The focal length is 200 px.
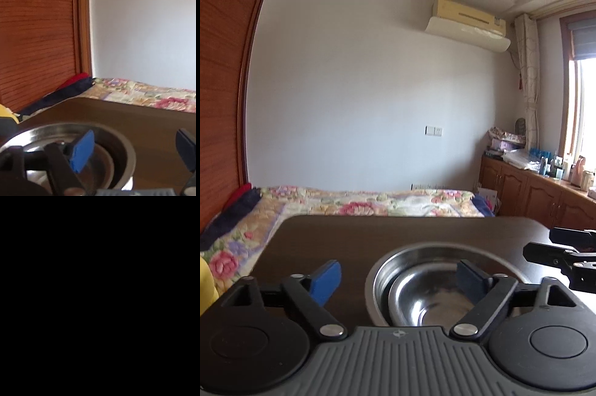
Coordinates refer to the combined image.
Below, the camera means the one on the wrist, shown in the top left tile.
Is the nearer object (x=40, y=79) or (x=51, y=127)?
(x=51, y=127)

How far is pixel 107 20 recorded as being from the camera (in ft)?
7.737

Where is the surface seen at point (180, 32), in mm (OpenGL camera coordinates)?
(851, 683, -1945)

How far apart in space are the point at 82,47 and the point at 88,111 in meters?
1.054

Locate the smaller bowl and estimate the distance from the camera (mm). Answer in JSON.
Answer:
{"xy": [102, 161], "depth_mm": 245}

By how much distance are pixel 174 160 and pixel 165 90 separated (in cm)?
117.9

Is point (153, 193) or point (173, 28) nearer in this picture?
point (153, 193)

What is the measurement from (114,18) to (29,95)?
158.0 centimetres

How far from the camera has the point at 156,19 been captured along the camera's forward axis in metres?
2.037

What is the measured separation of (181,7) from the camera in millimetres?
1851

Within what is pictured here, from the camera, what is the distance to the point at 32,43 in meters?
1.114

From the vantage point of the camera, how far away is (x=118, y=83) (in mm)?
1542

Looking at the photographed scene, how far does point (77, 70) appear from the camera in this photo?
150.9cm

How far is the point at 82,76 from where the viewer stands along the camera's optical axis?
1517 millimetres

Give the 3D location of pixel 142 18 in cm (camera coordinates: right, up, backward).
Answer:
(47.8, 88.5, -211.9)

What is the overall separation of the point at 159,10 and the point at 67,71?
4.162ft

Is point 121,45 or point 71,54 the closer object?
point 71,54

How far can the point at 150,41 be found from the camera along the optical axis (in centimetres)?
215.0
